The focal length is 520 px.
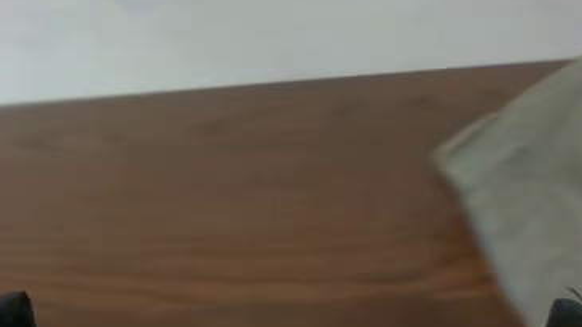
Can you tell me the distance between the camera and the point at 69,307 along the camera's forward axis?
348mm

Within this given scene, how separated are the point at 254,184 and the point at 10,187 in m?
0.24

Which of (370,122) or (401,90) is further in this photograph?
(401,90)

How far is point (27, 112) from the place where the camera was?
635 mm

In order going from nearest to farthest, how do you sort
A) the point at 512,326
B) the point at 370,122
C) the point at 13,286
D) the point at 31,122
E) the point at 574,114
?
the point at 512,326, the point at 574,114, the point at 13,286, the point at 370,122, the point at 31,122

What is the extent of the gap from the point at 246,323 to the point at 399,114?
282mm

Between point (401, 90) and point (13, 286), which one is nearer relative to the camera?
point (13, 286)

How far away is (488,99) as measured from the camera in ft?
1.71

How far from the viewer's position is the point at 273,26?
0.58 m

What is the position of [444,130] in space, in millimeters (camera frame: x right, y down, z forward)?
(143, -32, 483)

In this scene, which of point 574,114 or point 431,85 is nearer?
point 574,114

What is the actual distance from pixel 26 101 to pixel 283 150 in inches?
14.85

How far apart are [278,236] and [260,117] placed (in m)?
0.20

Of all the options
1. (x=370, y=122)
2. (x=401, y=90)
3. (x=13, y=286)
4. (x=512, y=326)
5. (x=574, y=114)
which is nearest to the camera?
(x=512, y=326)

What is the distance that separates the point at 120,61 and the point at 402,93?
33.4 cm

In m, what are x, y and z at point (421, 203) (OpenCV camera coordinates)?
(0.100, 0.030, 0.396)

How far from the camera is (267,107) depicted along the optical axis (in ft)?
1.86

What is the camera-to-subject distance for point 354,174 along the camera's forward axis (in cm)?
44.0

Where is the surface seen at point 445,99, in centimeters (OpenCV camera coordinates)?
(15.9, -6.6, 53.2)

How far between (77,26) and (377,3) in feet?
1.14

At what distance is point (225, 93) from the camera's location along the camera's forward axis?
2.012 ft

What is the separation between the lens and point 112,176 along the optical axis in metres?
0.48

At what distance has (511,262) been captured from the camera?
1.066 ft
